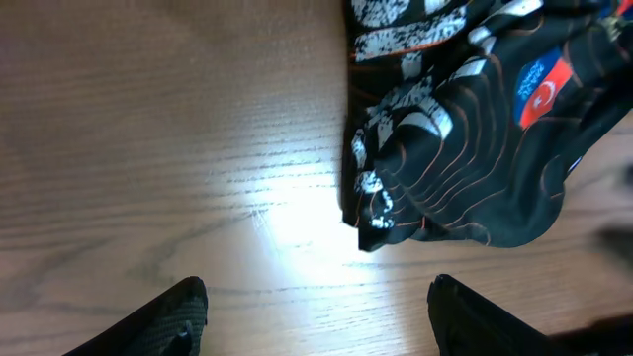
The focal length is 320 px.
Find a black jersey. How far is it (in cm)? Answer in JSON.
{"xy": [465, 148], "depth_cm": 14.4}
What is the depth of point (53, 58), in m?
0.16
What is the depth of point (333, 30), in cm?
17.1
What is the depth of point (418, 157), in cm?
13.7
